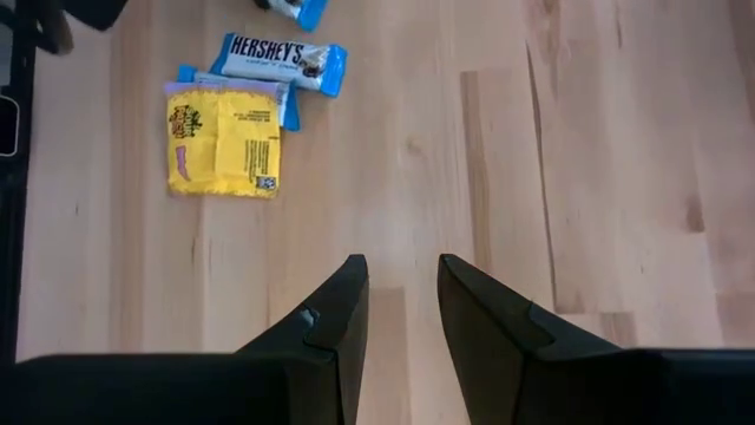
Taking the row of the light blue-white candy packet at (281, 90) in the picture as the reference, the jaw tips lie below it.
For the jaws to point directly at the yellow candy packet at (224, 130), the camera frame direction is up.
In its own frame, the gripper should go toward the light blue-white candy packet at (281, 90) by 7 cm to the left and 4 cm up.
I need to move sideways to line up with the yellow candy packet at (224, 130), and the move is 11 cm to the left.
